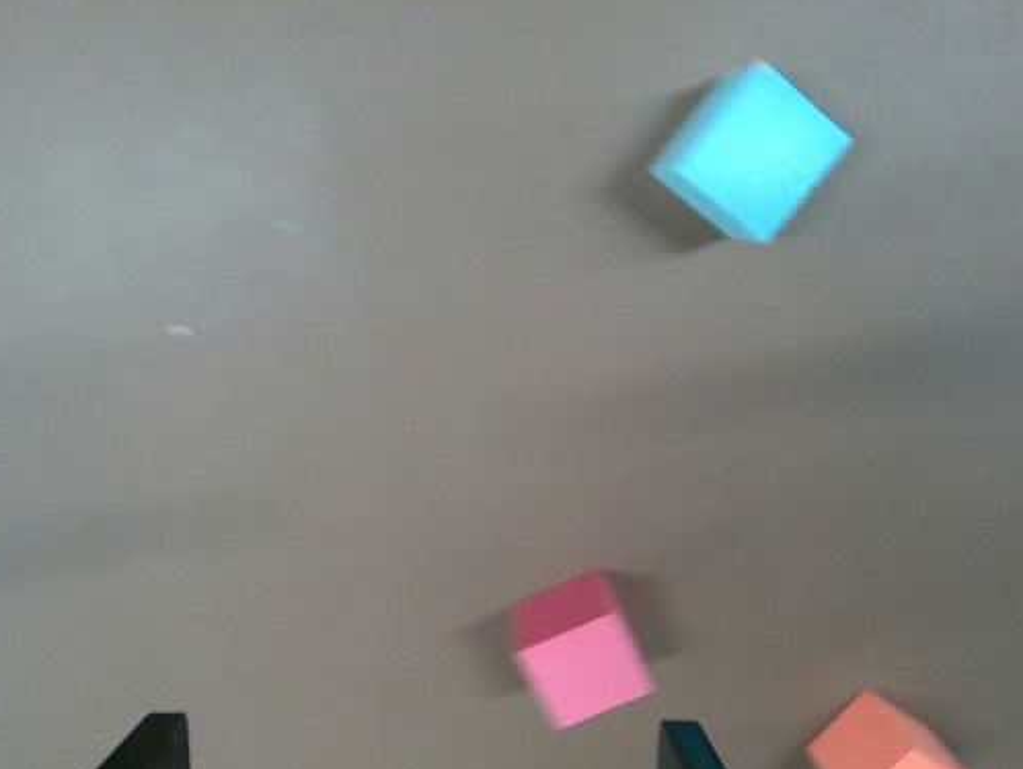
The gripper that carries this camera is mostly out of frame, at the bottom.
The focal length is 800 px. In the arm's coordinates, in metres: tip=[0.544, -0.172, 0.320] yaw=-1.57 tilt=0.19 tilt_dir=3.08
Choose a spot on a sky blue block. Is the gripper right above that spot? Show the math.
Sky blue block: pixel (759, 147)
Spot straight below the gripper: (463, 413)
Gap right in the image: about 0.144 m
Gap up in the image: about 0.141 m
Image right, in the arm's axes = (cos(yaw), sin(yaw)) = (cos(-1.57), sin(-1.57)) = (0.001, -1.000)
Image up, in the arm's axes = (-sin(yaw), cos(yaw)) = (1.000, 0.001)
Move = gap right * image right + gap up * image up = 0.144 * (0.001, -1.000) + 0.141 * (1.000, 0.001) = (0.141, -0.144) m
New position = tip + move = (0.544, -0.172) + (0.141, -0.144) = (0.685, -0.316) m
Distance to move = sqrt(0.141^2 + (-0.144)^2) = 0.202 m
Lined up (within 0.02 m)? 0.202 >= 0.02, so no
